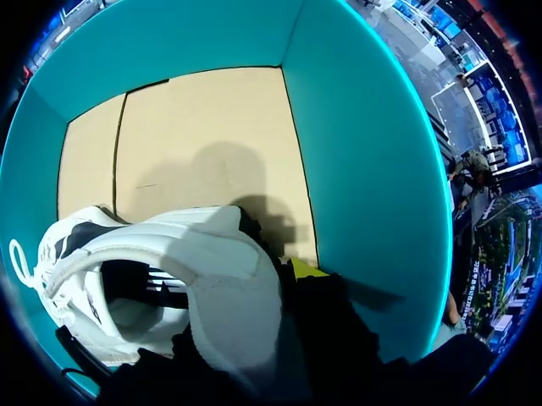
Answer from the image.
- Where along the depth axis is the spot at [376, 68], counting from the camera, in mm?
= 62
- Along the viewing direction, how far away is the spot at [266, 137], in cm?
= 17.8
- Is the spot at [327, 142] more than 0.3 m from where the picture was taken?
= no
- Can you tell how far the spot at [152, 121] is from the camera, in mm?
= 155
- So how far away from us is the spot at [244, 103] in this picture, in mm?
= 178
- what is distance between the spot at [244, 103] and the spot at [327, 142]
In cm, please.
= 10.7
